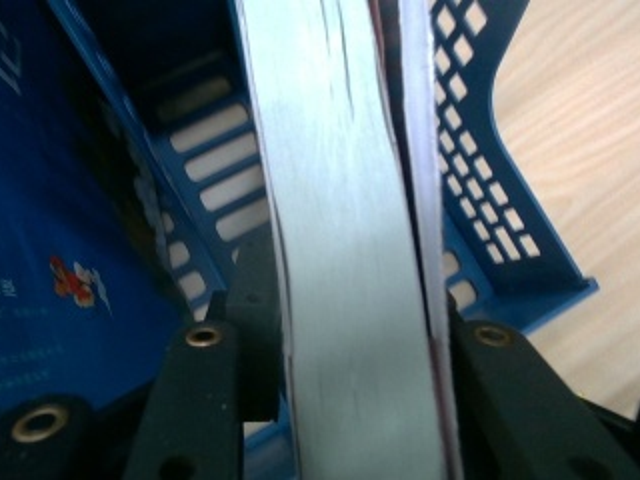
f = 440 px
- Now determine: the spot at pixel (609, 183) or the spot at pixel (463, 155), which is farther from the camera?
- The spot at pixel (609, 183).
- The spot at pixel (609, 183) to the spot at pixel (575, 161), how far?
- Roughly 3.1 cm.
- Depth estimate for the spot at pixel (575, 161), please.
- Roughly 35.3 cm.
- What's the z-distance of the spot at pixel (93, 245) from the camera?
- Roughly 17.3 cm.
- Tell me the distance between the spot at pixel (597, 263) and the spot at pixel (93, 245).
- Roughly 34.6 cm.
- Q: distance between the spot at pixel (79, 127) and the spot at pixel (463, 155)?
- Roughly 21.8 cm.
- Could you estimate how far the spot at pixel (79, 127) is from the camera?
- Roughly 20.4 cm.
